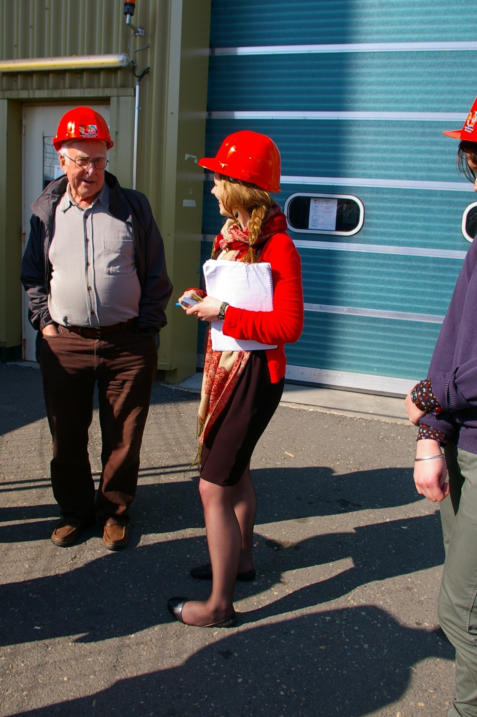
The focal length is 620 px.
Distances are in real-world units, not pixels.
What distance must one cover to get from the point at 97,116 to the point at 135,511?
228 centimetres

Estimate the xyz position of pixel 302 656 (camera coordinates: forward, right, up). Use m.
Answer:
(2.69, 0.27, -1.26)

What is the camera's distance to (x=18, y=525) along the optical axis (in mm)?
3613

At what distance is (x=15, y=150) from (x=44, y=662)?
554 centimetres

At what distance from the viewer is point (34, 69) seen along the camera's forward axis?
6199mm

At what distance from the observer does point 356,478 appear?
14.7 ft

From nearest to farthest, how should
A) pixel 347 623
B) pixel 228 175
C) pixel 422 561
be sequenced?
pixel 228 175, pixel 347 623, pixel 422 561

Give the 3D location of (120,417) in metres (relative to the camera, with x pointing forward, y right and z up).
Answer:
(3.38, -0.64, -0.32)

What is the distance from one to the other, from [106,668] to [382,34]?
5.76 meters

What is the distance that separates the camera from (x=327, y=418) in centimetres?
568

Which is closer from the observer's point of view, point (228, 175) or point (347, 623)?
point (228, 175)

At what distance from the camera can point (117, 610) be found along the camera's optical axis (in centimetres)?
291

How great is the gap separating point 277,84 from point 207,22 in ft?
3.12

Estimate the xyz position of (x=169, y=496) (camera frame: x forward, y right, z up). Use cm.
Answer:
(405, -44, -89)

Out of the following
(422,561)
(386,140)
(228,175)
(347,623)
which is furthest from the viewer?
(386,140)

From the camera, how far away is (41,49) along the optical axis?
6238 millimetres

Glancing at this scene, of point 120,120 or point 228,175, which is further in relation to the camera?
point 120,120

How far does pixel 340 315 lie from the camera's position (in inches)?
251

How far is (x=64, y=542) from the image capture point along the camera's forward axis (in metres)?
3.41

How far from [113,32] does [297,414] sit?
4.11 metres

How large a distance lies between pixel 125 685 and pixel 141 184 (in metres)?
4.71

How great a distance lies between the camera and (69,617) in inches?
112
